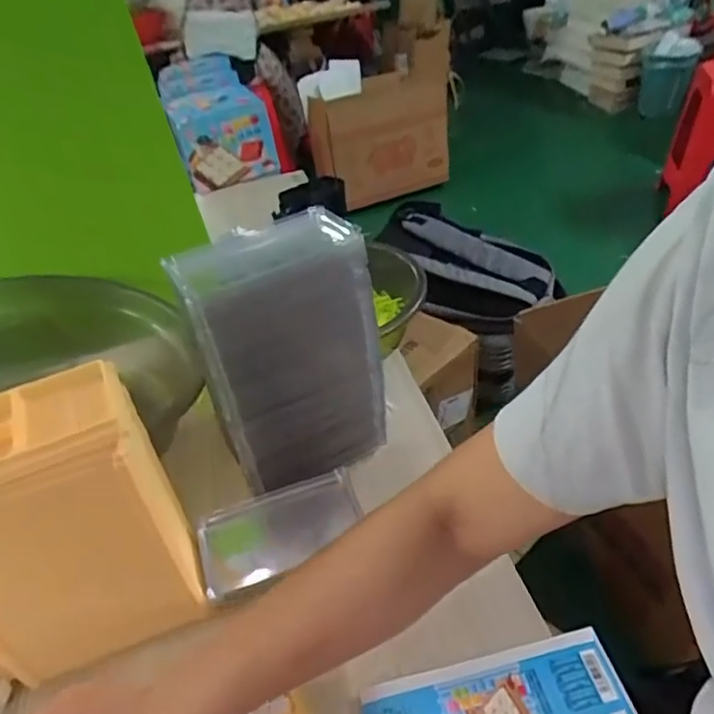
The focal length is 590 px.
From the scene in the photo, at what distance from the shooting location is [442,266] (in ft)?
4.693

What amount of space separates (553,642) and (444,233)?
126.5 cm

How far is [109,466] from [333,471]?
0.229 meters

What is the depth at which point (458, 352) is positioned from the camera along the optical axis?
3.965 ft

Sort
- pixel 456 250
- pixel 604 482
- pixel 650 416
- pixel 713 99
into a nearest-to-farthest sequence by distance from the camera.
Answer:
pixel 650 416, pixel 604 482, pixel 456 250, pixel 713 99

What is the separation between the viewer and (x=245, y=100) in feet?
3.771

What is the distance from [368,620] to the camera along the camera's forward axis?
37.0 centimetres

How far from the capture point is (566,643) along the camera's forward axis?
419mm

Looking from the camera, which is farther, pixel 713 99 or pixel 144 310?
pixel 713 99

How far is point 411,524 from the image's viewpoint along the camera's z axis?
37.2 centimetres

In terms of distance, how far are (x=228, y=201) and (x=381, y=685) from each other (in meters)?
1.028

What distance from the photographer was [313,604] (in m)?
0.370

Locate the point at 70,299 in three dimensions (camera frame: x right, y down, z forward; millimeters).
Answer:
(-325, -65, 666)

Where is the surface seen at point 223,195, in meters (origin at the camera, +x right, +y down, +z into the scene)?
(-0.274, -0.331, 1.207)

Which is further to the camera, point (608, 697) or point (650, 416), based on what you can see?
point (608, 697)

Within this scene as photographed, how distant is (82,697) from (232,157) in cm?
97.4

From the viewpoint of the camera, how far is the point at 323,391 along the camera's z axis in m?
0.502

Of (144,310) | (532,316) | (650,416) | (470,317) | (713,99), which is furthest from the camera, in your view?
(713,99)

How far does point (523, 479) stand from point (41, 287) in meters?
0.569

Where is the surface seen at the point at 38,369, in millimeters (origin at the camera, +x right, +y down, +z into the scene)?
(-384, 16, 709)

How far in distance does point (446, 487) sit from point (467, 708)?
0.522ft

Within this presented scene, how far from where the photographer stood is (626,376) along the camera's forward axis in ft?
0.916

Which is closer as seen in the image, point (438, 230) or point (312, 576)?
point (312, 576)
